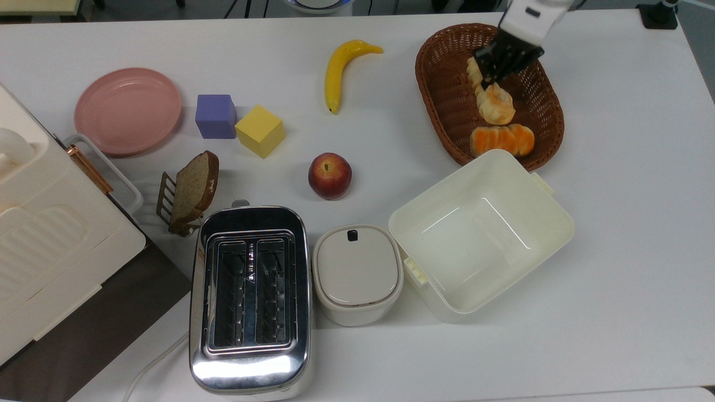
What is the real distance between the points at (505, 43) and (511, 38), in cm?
2.4
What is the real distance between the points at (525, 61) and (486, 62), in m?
0.084
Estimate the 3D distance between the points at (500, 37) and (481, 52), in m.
0.038
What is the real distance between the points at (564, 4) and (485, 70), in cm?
16.8
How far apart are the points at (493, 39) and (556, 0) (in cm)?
12.9
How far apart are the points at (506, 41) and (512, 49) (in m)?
0.036
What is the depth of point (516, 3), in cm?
70.5
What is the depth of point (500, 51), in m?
0.814
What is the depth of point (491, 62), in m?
0.868
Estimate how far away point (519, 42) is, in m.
0.775
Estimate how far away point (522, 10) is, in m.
0.701
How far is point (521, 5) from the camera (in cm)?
70.3
